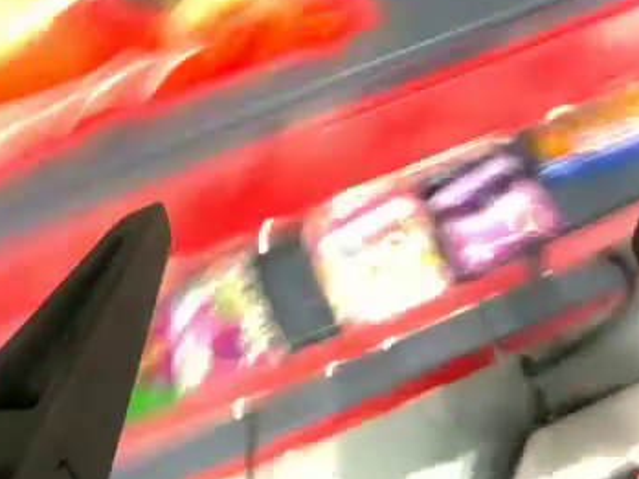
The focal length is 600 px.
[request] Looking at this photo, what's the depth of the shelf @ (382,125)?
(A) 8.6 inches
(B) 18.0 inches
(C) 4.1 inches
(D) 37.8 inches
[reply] (A)
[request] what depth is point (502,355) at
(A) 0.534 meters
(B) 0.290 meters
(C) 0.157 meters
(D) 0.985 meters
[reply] (D)
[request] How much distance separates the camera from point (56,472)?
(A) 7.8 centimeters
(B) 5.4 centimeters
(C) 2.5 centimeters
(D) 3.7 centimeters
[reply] (A)
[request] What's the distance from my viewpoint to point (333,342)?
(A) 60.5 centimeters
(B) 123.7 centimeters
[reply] (A)
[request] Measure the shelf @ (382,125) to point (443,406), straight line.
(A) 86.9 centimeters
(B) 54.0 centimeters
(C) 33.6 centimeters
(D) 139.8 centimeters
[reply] (A)
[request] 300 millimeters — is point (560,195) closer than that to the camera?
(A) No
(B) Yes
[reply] (A)
